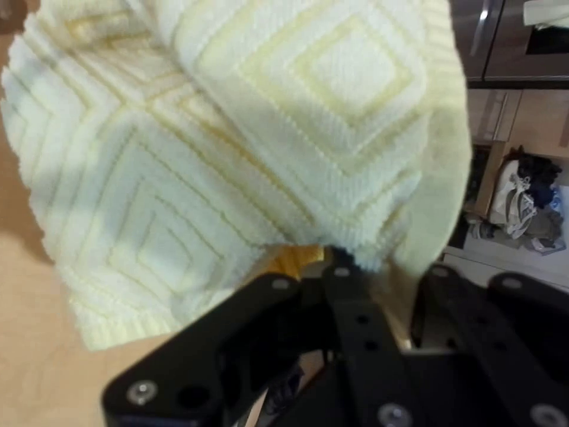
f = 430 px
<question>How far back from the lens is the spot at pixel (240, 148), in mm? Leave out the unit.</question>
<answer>133</answer>
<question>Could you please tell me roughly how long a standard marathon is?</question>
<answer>A standard marathon is about 42.2 kilometres long.</answer>
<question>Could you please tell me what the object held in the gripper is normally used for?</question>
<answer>It is normally used for drying or wiping things.</answer>
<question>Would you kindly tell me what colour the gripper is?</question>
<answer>The gripper is black.</answer>
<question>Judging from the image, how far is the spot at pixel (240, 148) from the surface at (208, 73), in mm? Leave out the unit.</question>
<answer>23</answer>
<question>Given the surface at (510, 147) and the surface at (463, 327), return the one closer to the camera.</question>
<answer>surface at (463, 327)</answer>
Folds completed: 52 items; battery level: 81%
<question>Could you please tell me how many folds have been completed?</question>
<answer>52 items.</answer>
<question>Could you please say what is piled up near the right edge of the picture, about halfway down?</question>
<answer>It looks like a pile of clothes or other fabric items.</answer>
